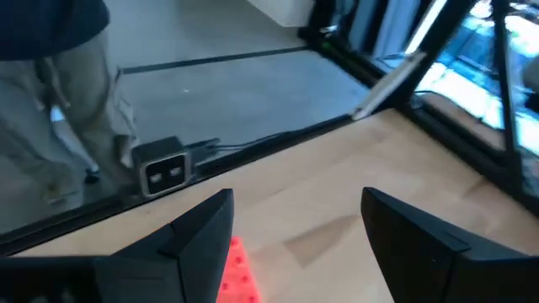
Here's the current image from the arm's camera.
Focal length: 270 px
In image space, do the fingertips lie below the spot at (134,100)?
Yes
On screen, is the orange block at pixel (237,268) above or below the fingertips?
Below
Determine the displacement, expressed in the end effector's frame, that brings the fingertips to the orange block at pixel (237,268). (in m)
Left: 0.042 meters, down: 0.111 meters, forward: 0.080 meters
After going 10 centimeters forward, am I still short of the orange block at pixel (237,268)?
No
